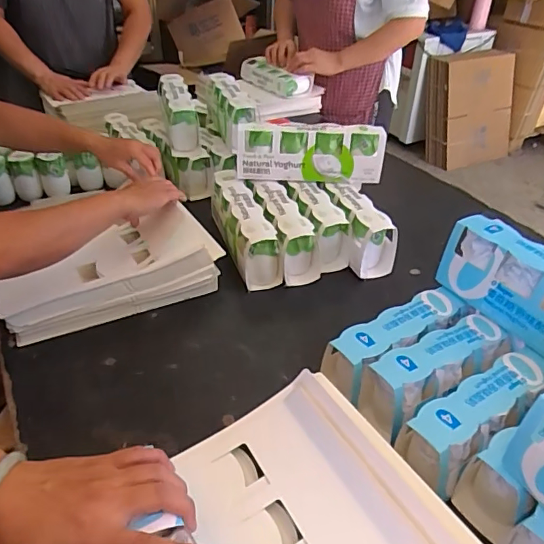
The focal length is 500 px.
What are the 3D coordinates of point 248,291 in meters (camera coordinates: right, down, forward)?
(-0.040, 0.034, 0.838)

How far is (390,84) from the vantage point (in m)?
1.58

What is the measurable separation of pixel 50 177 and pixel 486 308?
0.89 meters

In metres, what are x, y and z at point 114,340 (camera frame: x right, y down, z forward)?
(-0.235, 0.103, 0.731)

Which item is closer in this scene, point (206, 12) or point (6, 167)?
point (6, 167)

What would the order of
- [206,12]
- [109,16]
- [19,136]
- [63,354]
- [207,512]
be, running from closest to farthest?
[207,512] → [63,354] → [19,136] → [109,16] → [206,12]

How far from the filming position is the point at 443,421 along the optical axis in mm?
517

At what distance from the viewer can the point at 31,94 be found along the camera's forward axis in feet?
4.77

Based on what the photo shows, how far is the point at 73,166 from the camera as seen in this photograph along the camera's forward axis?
1.06 m

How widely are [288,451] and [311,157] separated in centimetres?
59.0

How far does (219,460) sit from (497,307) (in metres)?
0.39

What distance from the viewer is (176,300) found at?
0.80m

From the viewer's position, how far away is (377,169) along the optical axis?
0.93 meters

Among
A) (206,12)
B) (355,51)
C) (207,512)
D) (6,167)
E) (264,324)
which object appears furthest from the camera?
(206,12)

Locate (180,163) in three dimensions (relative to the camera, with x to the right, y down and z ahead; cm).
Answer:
(-19.9, -23.3, 107.1)

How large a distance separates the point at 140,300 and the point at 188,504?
0.43 m

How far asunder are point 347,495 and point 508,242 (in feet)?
1.21

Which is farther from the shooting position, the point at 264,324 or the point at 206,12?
the point at 206,12

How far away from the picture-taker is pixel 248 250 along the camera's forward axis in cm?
80.4

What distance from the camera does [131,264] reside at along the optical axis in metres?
0.77

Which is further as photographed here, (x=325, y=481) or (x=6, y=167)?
(x=6, y=167)

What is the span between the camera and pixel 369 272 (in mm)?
883

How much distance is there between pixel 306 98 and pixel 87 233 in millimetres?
1081
